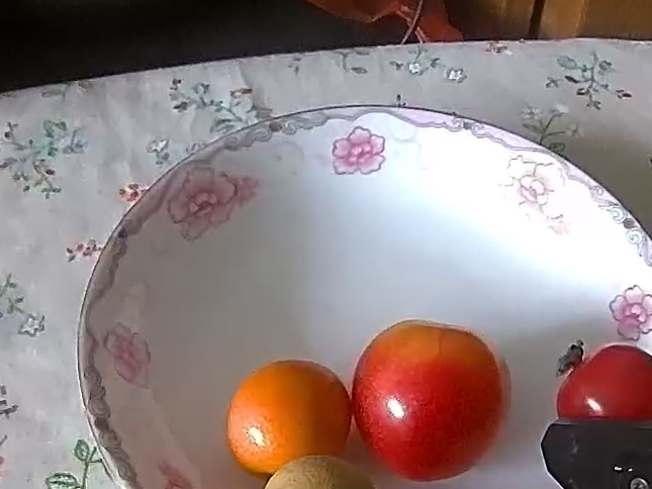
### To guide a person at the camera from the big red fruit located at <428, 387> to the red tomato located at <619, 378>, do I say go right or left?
right

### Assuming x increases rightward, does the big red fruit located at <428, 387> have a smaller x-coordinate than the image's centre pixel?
no

